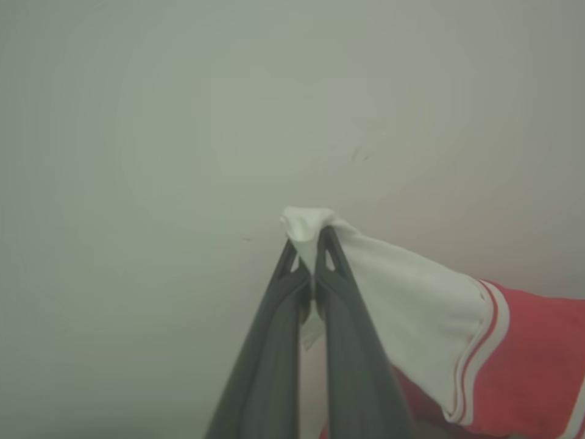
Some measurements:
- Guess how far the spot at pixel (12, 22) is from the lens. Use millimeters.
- 251 millimetres
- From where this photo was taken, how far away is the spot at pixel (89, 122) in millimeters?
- 276 millimetres
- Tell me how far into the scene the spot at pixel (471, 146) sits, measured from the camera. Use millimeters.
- 257 millimetres
